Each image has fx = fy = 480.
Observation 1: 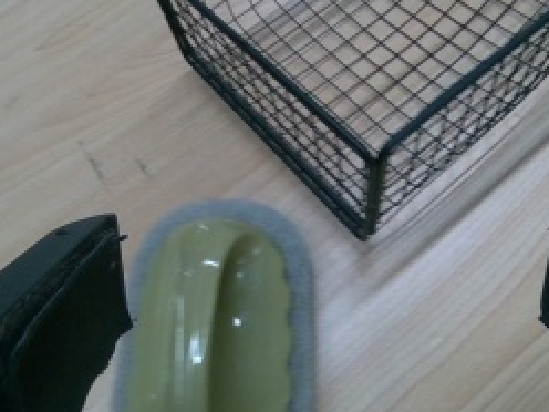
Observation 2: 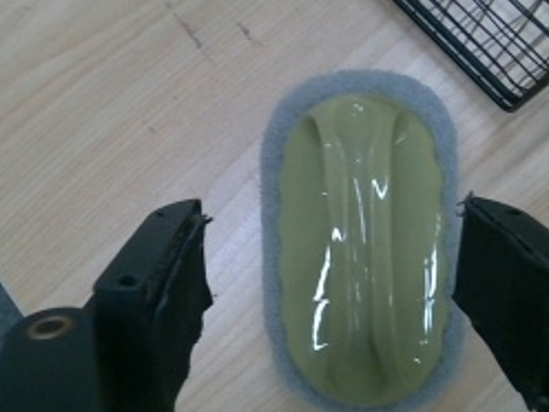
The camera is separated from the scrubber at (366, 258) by 17.2 centimetres.
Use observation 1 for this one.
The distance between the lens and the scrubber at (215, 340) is 17.5 centimetres.
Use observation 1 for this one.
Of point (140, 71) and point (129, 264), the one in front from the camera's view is point (129, 264).
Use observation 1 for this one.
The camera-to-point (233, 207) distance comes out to 23.5 centimetres.
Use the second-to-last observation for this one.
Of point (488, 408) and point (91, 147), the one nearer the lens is point (488, 408).
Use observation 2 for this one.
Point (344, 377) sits 17.1 centimetres from the camera.
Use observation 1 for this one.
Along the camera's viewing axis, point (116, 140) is 26.1 centimetres out.
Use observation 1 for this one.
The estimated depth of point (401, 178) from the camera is 22.4 centimetres.
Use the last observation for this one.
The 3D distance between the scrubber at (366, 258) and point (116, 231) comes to 11.9 centimetres.
